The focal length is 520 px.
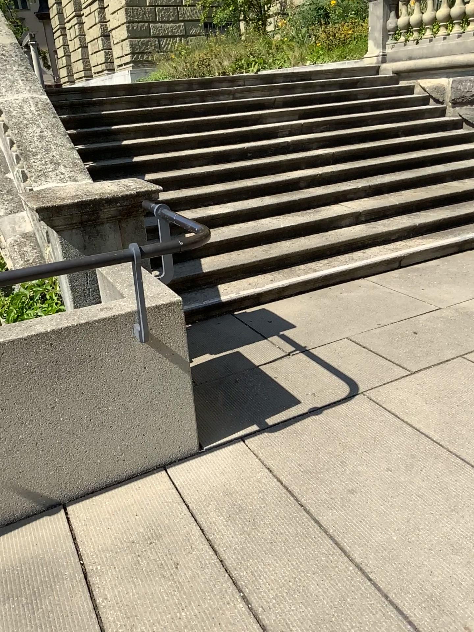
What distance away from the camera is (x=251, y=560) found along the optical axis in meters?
1.87

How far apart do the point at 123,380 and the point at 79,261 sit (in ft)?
1.96

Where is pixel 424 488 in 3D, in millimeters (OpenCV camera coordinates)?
(766, 730, 2131)

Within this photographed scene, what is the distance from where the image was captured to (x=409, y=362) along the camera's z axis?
3115 mm

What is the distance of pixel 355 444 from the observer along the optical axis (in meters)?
2.44

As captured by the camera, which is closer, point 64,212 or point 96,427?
point 96,427

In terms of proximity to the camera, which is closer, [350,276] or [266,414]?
[266,414]

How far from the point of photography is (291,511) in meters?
2.08

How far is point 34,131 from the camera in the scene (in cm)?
346

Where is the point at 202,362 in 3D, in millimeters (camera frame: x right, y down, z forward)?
(-214, 344, 3355)

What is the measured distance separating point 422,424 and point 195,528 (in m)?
1.21

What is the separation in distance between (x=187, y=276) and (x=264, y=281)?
661mm

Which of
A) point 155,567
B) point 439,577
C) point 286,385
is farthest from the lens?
point 286,385

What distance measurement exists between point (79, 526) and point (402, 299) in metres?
2.94

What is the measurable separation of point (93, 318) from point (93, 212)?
0.89m

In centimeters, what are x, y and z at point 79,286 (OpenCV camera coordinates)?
(-88, -13, 296)

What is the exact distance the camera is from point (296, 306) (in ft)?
13.5

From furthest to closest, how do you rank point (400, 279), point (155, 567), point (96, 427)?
point (400, 279) → point (96, 427) → point (155, 567)

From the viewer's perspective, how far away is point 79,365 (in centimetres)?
208

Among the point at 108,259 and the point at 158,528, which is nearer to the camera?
the point at 108,259

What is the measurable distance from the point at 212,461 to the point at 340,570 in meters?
0.79

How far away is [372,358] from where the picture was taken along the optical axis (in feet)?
10.6

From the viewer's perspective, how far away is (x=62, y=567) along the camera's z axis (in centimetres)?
189
